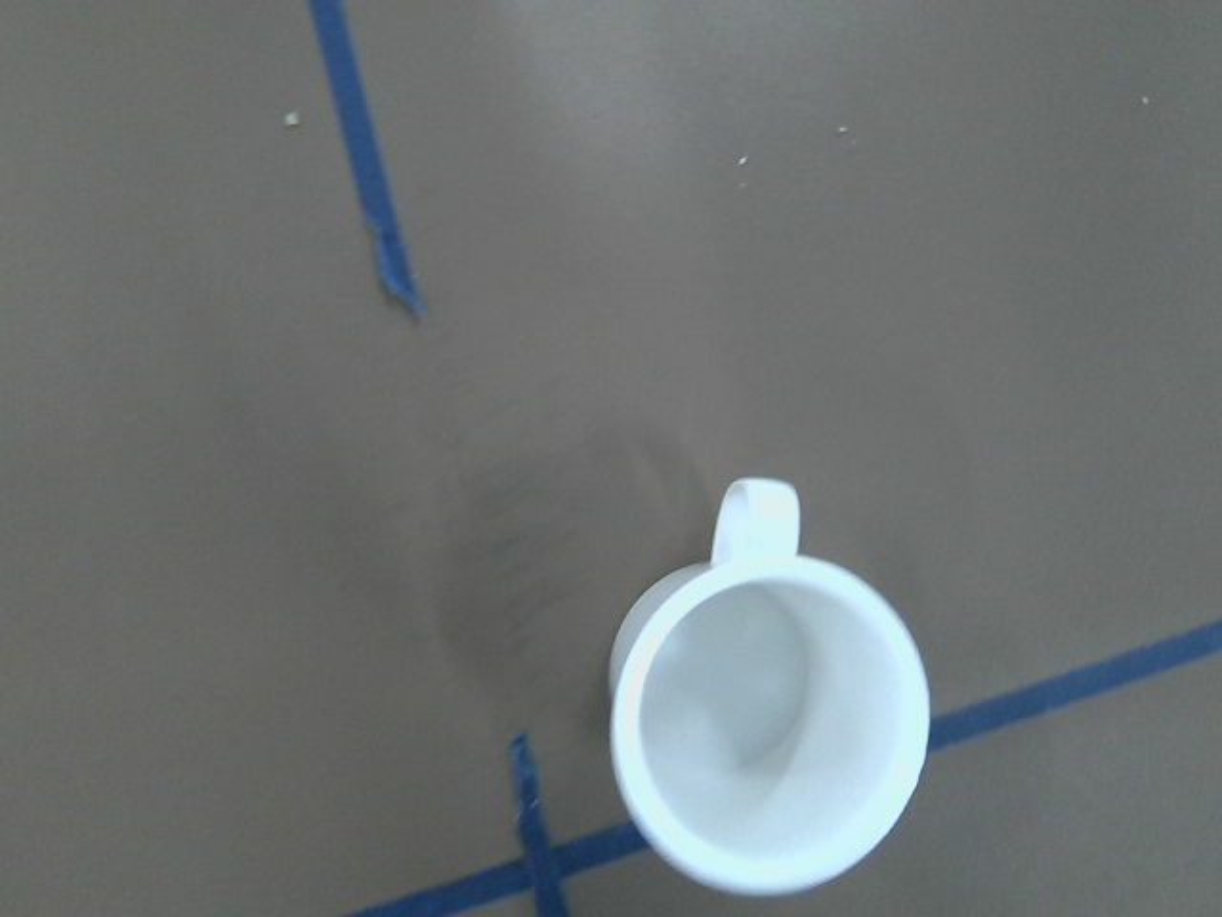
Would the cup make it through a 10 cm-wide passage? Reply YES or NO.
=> YES
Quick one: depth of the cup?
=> 26.6 cm
